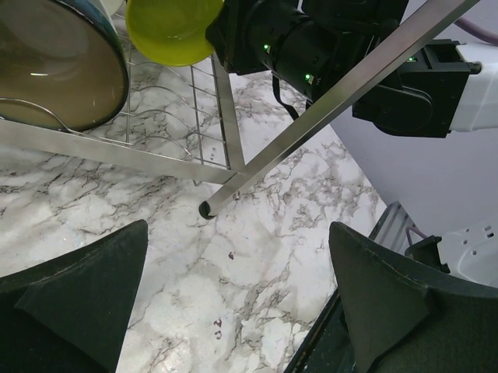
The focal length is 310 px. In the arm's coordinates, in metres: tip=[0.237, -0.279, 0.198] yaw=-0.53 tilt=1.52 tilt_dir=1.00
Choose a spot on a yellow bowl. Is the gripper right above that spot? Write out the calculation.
Yellow bowl: at (166, 29)
Going straight down, the gripper lands at: (120, 311)
Gap right in the image ≈ -0.049 m (as if seen from straight overhead; perspective puts the point's pixel right of the landing spot)
Gap up in the image ≈ 0.298 m
Image right, in the arm's axes = (cos(yaw), sin(yaw)) = (cos(-0.53), sin(-0.53)) = (0.863, -0.506)
Image up, in the arm's axes = (-sin(yaw), cos(yaw)) = (0.506, 0.863)
Move = gap right × image right + gap up × image up = -0.049 × (0.863, -0.506) + 0.298 × (0.506, 0.863) = (0.109, 0.282) m
Target = tip + move = (0.237, -0.279) + (0.109, 0.282) = (0.346, 0.003) m
Distance to move = √(0.109² + 0.282²) = 0.302 m
Lined up (within 0.02 m)? 0.302 ≥ 0.02, so no
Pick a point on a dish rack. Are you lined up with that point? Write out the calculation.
Dish rack: at (175, 128)
Going straight down, the gripper lands at: (120, 311)
Gap right in the image ≈ 0.012 m
Gap up in the image ≈ 0.237 m
Image right, in the arm's axes = (cos(yaw), sin(yaw)) = (cos(-0.53), sin(-0.53)) = (0.863, -0.506)
Image up, in the arm's axes = (-sin(yaw), cos(yaw)) = (0.506, 0.863)
Move = gap right × image right + gap up × image up = 0.012 × (0.863, -0.506) + 0.237 × (0.506, 0.863) = (0.130, 0.198) m
Target = tip + move = (0.237, -0.279) + (0.130, 0.198) = (0.367, -0.081) m
Distance to move = √(0.130² + 0.198²) = 0.237 m
Lined up (within 0.02 m)? 0.237 ≥ 0.02, so no
